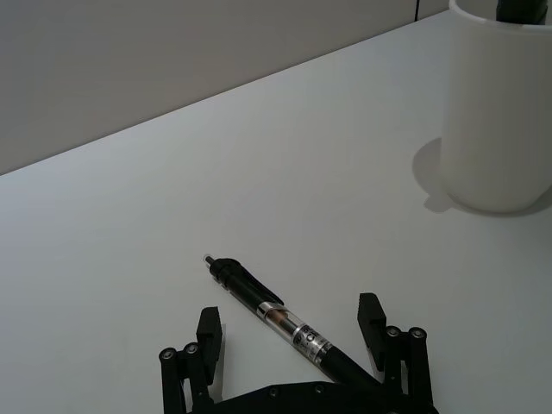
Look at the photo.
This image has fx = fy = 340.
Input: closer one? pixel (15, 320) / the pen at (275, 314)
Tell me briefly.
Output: The pen at (275, 314), it seems.
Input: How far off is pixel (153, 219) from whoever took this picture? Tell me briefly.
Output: Looks like 10.3 inches.
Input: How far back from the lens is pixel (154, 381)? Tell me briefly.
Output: Close to 7.4 inches.
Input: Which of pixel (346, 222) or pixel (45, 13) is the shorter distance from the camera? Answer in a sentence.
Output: Pixel (346, 222) is closer.
